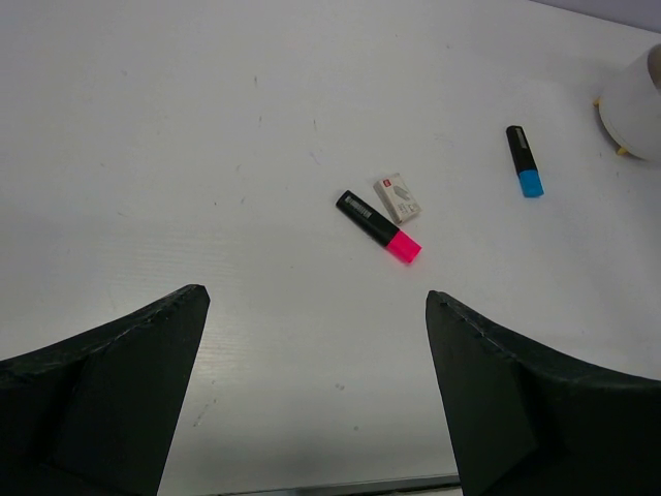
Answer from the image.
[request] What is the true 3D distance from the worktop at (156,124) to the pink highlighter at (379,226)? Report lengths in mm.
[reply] 261 mm
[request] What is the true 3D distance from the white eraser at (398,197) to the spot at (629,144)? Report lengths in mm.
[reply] 391 mm
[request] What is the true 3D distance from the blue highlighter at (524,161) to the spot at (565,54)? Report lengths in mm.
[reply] 271 mm
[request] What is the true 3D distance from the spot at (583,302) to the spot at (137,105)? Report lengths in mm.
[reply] 565 mm
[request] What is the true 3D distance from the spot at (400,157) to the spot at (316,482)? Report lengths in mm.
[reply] 362 mm
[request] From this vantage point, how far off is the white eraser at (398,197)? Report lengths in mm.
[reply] 458 mm
